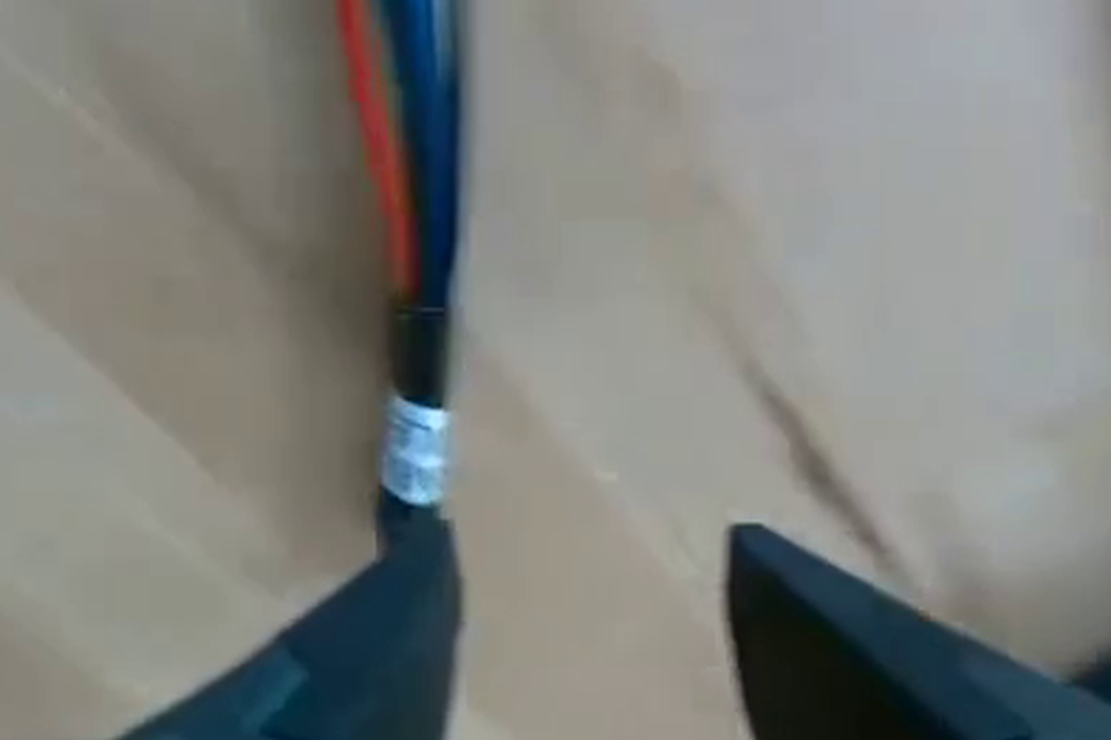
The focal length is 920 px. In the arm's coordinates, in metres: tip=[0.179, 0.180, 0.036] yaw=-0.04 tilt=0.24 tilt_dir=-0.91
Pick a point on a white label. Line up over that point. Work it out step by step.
White label: pixel (419, 436)
Where the gripper would land: (534, 380)
Offset right in the picture ≈ -0.019 m
Offset up in the picture ≈ -0.006 m
Picture right, in the arm's axes = (cos(yaw), sin(yaw)) = (cos(-0.04), sin(-0.04)) = (0.999, -0.040)
Picture up, in the arm's axes = (-sin(yaw), cos(yaw)) = (0.040, 0.999)
Move = offset right × picture right + offset up × picture up = -0.019 × (0.999, -0.040) + (-0.006) × (0.040, 0.999) = (-0.019, -0.005) m
New position = tip + move = (0.179, 0.180) + (-0.019, -0.005) = (0.160, 0.175) m
Length of the move = √((-0.019)² + (-0.005)²) = 0.01965 m
Lined up to begin with (within 0.02 m)? 0.01965 < 0.02, so yes
